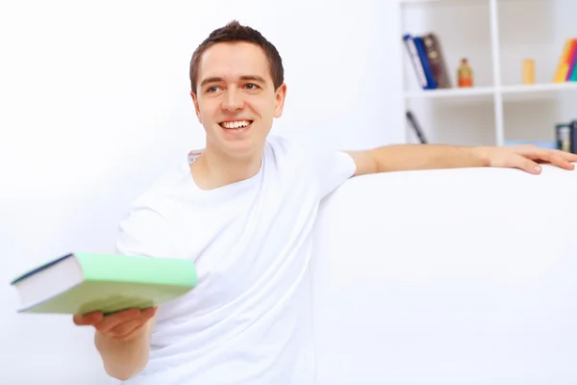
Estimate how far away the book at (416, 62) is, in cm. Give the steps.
Edge pixels: (406, 34), (425, 89)
Real size ≈ 27.5 cm
Size in the image = √((425 − 406)² + (89 − 34)²) = 58 px
Focal length ≈ 790 px
Distance from the camera = focal length × real size / size in the image = 790 × 27.5 / 58 = 374.6 cm
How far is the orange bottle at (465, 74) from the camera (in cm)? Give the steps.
Edge pixels: (464, 58), (465, 87)
Real size ≈ 14.3 cm
Size in the image = √((465 − 464)² + (87 − 58)²) = 29 px
Distance from the camera = focal length × real size / size in the image = 790 × 14.3 / 29 = 389.6 cm
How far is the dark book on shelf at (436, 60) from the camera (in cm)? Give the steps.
Edge pixels: (429, 33), (445, 88)
Real size ≈ 27.4 cm
Size in the image = √((445 − 429)² + (88 − 33)²) = 57 px
Distance from the camera = focal length × real size / size in the image = 790 × 27.4 / 57 = 379.8 cm
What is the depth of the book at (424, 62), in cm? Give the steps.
Edge pixels: (418, 36), (432, 89)
Real size ≈ 25.5 cm
Size in the image = √((432 − 418)² + (89 − 36)²) = 55 px
Distance from the camera = focal length × real size / size in the image = 790 × 25.5 / 55 = 366.3 cm
